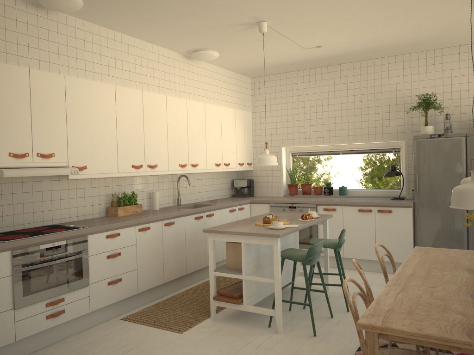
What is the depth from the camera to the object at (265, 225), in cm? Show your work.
Edge pixels: (255, 224), (288, 223)
Physical span across the line of sight: about 33.1 cm
Apparent span = sqrt((288 - 255)^2 + (224 - 223)^2) = 33 px
Focal length: about 410 px
Depth = focal length * physical span / apparent span = 410 * 33.1 / 33 = 411.2 cm
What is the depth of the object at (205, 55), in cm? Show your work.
Edge pixels: (191, 55), (219, 55)
Physical span across the line of sight: about 35.2 cm
Apparent span = 219 - 191 = 28 px
Depth = focal length * physical span / apparent span = 410 * 35.2 / 28 = 515.4 cm
